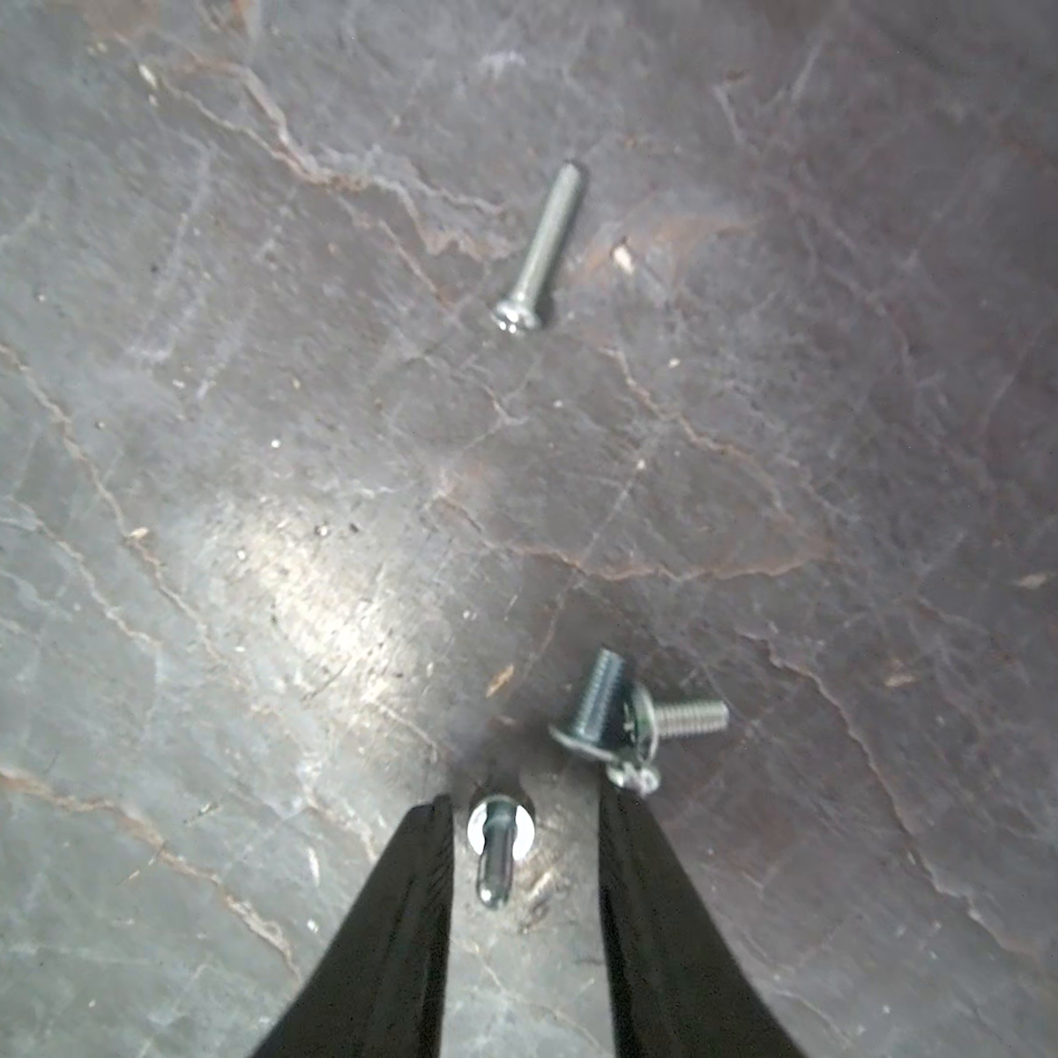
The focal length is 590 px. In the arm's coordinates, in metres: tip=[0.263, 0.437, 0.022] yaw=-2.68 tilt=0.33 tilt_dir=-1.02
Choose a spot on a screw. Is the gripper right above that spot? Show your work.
Screw: pixel (496, 848)
Going straight down, the gripper lands at: (531, 818)
Error right in the picture ≈ -0.006 m
Error up in the picture ≈ -0.003 m
Picture right, in the arm's axes = (cos(yaw), sin(yaw)) = (cos(-2.68), sin(-2.68)) = (-0.895, -0.445)
Picture up, in the arm's axes = (-sin(yaw), cos(yaw)) = (0.445, -0.895)
Move = error right * picture right + error up * picture up = -0.006 * (-0.895, -0.445) + (-0.003) * (0.445, -0.895) = (0.004, 0.005) m
New position = tip + move = (0.263, 0.437) + (0.004, 0.005) = (0.267, 0.442) m
Distance to move = sqrt(0.004^2 + 0.005^2) = 0.006 m
Lined up (within 0.02 m)? 0.006 < 0.02, so yes
